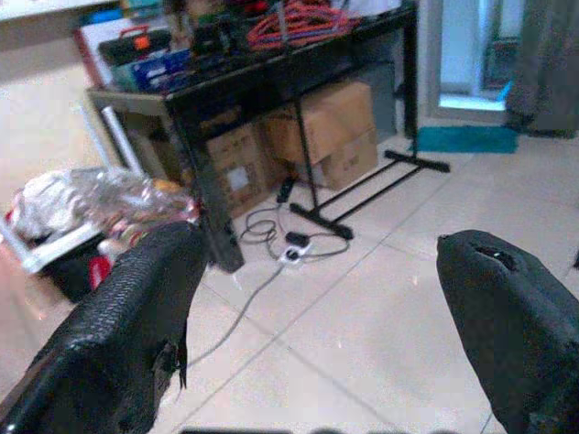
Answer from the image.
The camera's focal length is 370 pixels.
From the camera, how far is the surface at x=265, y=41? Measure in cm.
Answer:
124.3
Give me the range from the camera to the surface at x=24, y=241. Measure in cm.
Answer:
130.9
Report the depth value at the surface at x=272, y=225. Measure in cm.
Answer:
159.6
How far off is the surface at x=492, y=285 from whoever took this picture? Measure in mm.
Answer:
76
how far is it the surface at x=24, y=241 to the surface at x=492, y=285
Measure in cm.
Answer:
156.8
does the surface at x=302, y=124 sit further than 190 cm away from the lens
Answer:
No
